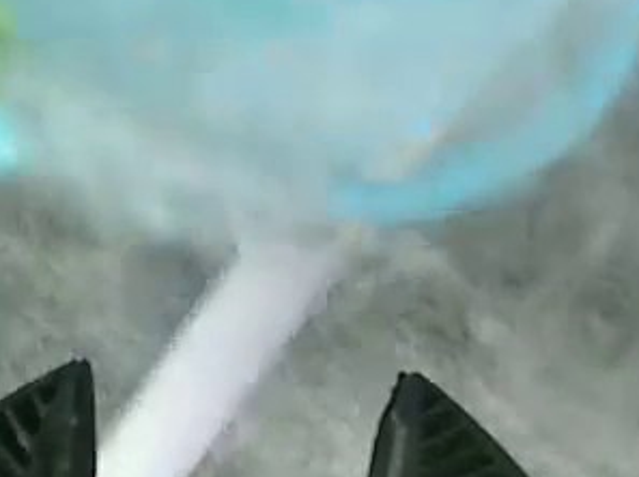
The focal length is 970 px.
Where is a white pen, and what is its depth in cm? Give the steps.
Pixel: (188, 394)
Edge pixels: (138, 390), (211, 443)
Size in pixels = √((211 - 138)² + (443 - 390)²) = 90 px
Actual size ≈ 1.4 cm
Depth = focal length · actual size / size in pixels = 970 · 1.4 / 90 = 15.1 cm
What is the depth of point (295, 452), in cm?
14.4
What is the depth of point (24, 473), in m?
0.11
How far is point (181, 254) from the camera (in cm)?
13.8
